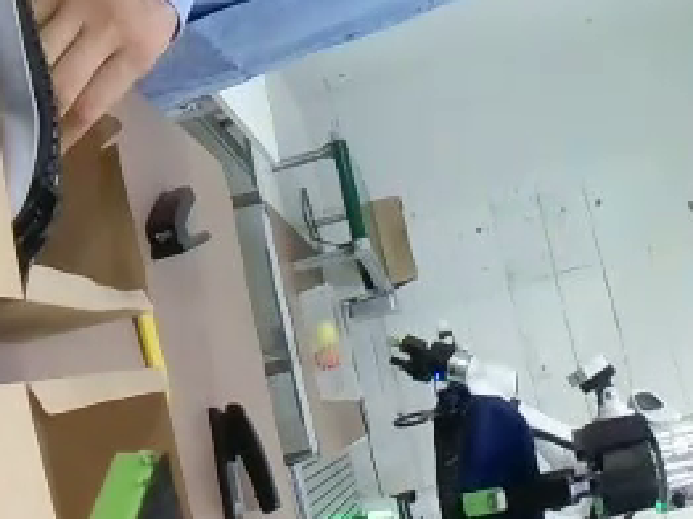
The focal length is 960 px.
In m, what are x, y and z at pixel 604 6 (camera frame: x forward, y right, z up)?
(3.449, 0.968, 0.952)

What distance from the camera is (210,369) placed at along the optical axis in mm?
966

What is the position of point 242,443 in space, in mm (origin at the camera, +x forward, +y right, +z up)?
(966, -108, -187)

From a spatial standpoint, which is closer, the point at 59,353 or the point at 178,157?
the point at 59,353

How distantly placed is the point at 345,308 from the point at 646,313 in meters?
1.340

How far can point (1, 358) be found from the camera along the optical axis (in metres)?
0.529

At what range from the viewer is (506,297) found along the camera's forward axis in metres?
3.511

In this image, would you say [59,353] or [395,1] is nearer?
[59,353]

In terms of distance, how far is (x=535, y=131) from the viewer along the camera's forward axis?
3572 millimetres

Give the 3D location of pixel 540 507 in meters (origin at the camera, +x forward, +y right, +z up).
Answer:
(0.827, 0.170, -0.222)

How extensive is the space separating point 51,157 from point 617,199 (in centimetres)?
325.4

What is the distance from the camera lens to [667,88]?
11.500 ft

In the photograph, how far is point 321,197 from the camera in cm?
263.8

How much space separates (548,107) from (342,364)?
1.610 meters

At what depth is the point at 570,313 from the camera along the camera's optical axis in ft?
11.350

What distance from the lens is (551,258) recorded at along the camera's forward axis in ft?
11.476

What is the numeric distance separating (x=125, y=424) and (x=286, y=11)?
1.347 ft

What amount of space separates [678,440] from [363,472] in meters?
2.105

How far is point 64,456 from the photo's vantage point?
0.545m

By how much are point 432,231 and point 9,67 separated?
321.2 centimetres
